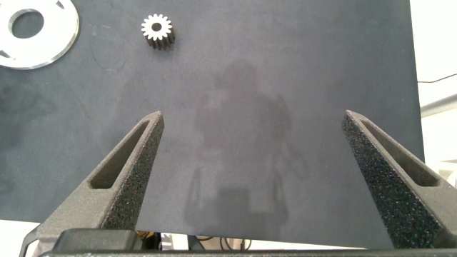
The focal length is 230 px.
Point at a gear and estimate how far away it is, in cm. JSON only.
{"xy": [158, 28], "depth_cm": 33.1}
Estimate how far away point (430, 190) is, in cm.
7.5
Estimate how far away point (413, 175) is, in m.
0.087
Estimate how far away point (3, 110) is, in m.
0.316
